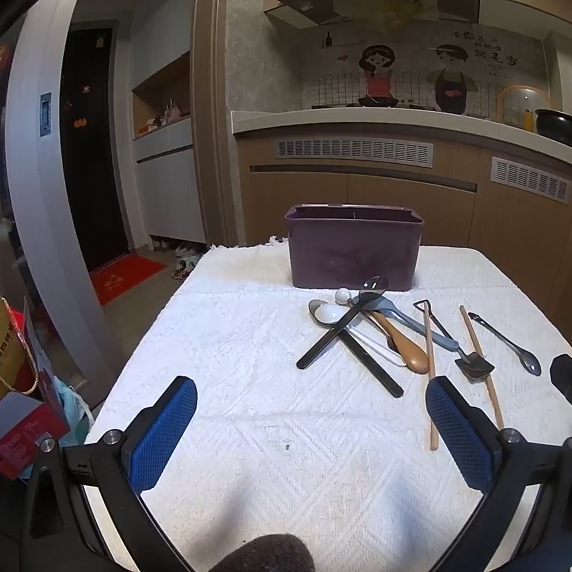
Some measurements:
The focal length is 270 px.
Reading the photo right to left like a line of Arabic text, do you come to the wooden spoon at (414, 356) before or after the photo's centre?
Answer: Before
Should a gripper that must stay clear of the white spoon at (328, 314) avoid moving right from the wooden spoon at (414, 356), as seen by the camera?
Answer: No
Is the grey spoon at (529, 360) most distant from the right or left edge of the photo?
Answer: Left
